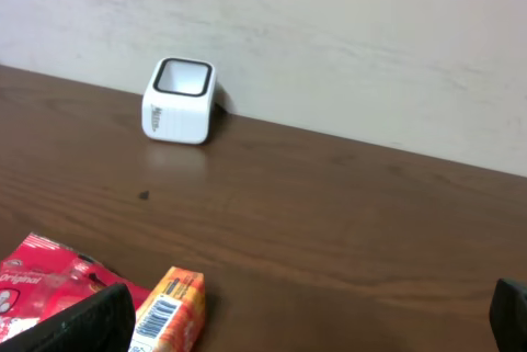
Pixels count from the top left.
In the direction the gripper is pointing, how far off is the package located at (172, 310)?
9.0 centimeters more.

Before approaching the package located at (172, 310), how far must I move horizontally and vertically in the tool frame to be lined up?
Move 8.2 centimeters to the left and 8.7 centimeters down.

